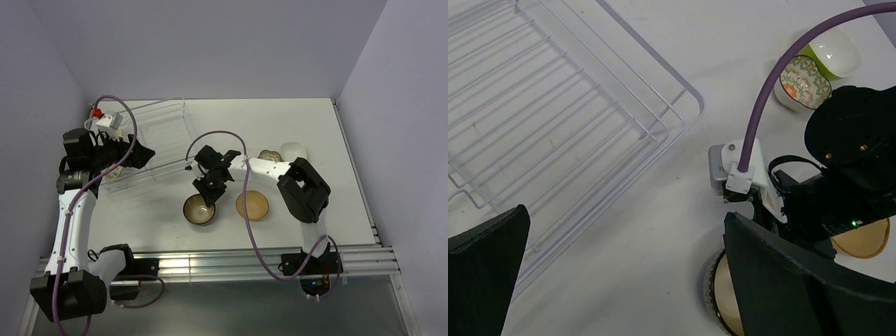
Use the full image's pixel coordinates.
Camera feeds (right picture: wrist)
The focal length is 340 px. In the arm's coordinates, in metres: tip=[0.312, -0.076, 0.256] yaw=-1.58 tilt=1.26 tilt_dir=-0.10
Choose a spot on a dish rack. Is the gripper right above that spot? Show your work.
Dish rack: pixel (535, 123)
Going straight down, the gripper lands at: (568, 271)
Offset right in the image ≈ -0.054 m
Offset up in the image ≈ 0.168 m
Image right, in the arm's axes = (cos(yaw), sin(yaw)) = (cos(-1.58), sin(-1.58)) = (-0.009, -1.000)
Image up, in the arm's axes = (-sin(yaw), cos(yaw)) = (1.000, -0.009)
Move = offset right × image right + offset up × image up = -0.054 × (-0.009, -1.000) + 0.168 × (1.000, -0.009) = (0.168, 0.052) m
New position = tip + move = (0.312, -0.076) + (0.168, 0.052) = (0.480, -0.024) m
Length of the move = √(0.168² + 0.052²) = 0.176 m
Lined up (within 0.02 m)? 0.176 ≥ 0.02, so no
